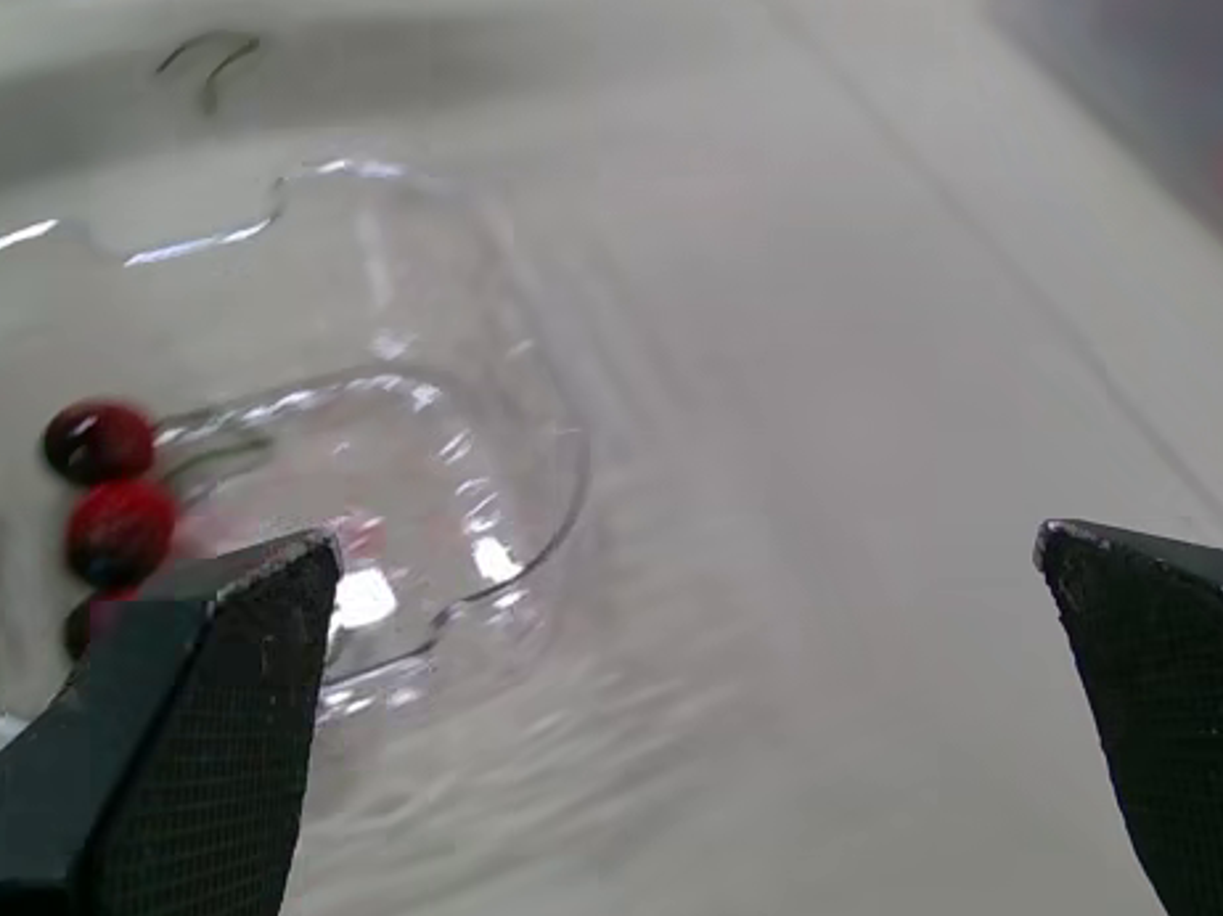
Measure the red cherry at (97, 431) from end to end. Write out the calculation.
Actual size ≈ 2.5 cm
Edges: (97, 401), (97, 483)
Size in the image = 483 − 401 = 82 px
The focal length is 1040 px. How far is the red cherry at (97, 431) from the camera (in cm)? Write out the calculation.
Distance from the camera = focal length × actual size ÷ size in the image = 1040 × 2.5 ÷ 82 = 31.7 cm
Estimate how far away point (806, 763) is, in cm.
28.0
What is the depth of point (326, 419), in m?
0.339
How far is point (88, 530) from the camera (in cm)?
28.5
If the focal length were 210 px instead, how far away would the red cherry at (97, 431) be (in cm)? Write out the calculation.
Distance from the camera = focal length × actual size ÷ size in the image = 210 × 2.5 ÷ 82 = 6.4 cm
